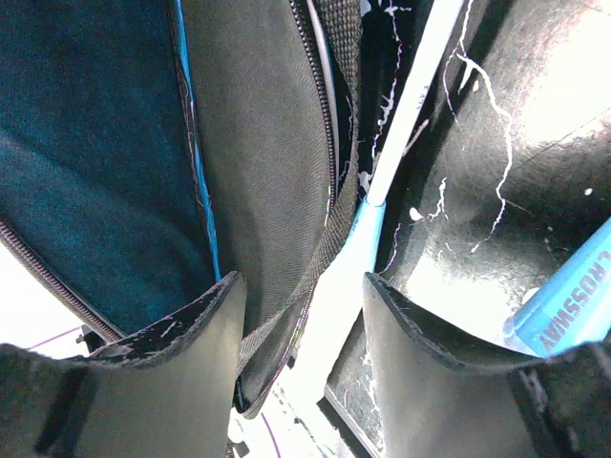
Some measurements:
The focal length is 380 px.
Ignoring sideways offset, the long white tube near 414,94 is ahead of the fingertips along the gripper's pointing direction by 1 in.
With the gripper as reference, the long white tube near 414,94 sits to the right.
